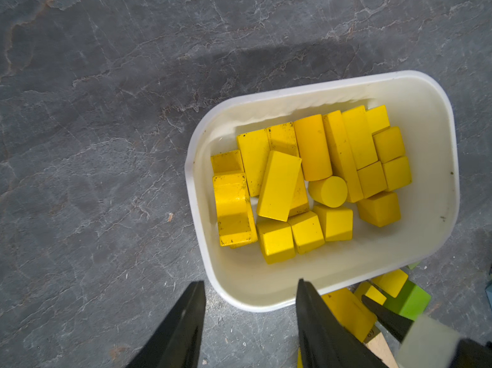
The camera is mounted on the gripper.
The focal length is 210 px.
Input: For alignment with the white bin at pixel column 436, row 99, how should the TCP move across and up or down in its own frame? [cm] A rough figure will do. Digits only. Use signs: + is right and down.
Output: 17, -6
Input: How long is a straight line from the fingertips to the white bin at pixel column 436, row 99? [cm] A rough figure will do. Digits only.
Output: 23
